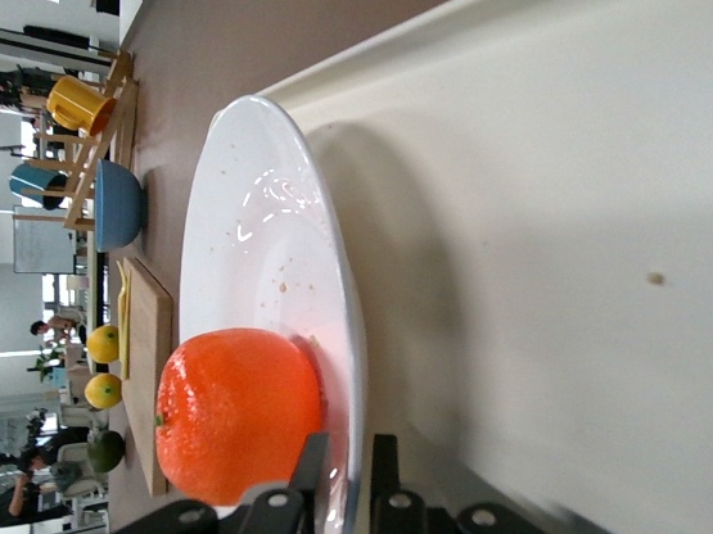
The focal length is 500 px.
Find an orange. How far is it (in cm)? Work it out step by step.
Position in the image: (235, 410)
Opposite edges: (157, 417), (324, 417)
Apparent size = 324 - 157 = 167 px
Physical size ≈ 6.5 cm
Distance from the camera = focal length * physical size / apparent size = 500 * 6.5 / 167 = 19.5 cm
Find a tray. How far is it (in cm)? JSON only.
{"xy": [587, 231], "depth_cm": 10.9}
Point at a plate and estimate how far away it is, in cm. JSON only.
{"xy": [266, 256], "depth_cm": 25.3}
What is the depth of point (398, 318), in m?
0.174
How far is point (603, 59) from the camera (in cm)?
10.6
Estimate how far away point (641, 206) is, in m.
0.099
